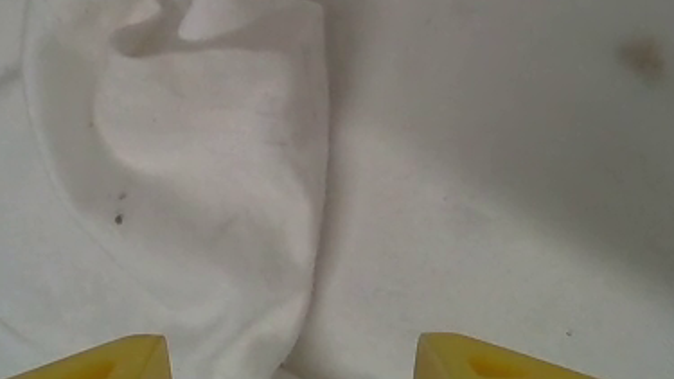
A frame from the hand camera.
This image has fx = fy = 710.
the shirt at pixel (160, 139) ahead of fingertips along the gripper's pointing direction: 7.1 centimetres.
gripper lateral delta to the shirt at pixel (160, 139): Left 2.8 centimetres.
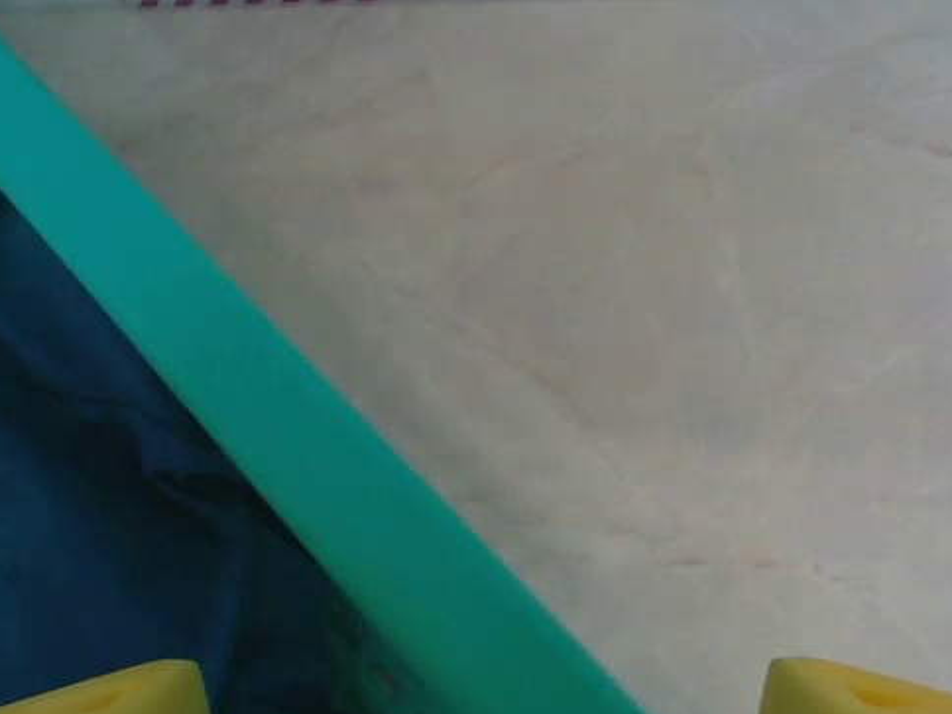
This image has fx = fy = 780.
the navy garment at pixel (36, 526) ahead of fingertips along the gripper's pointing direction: 4.6 centimetres.
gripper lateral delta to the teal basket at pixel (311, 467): Left 1.8 centimetres.
